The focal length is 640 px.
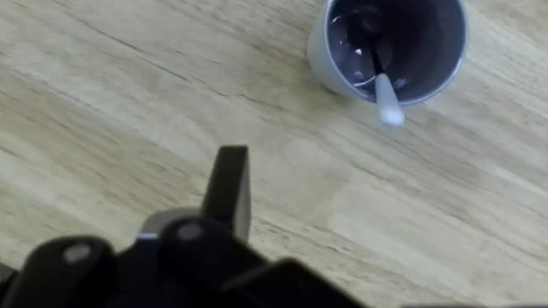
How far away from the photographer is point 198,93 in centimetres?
46.9

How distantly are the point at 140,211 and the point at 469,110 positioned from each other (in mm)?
260

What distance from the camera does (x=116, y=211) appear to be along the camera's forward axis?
47.2 cm

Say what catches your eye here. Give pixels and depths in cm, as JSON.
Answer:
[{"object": "spoon", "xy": [389, 100], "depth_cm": 32.8}]

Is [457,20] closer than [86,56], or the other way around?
[457,20]

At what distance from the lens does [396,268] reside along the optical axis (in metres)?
0.492

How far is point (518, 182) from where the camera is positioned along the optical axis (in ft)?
1.622

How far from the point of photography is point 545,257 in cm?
50.1

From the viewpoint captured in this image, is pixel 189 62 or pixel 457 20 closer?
pixel 457 20

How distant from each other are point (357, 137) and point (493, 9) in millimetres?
147

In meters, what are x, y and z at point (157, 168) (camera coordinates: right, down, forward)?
(-0.084, 0.010, 0.472)

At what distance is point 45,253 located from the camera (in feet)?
0.359

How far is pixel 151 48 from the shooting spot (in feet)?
1.522

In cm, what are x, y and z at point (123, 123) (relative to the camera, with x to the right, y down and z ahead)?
(-10.9, -2.3, 46.7)

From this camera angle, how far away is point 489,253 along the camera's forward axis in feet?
1.632

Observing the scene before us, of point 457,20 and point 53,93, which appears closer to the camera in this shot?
point 457,20

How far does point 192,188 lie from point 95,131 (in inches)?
3.19

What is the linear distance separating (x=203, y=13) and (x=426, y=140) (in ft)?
0.640
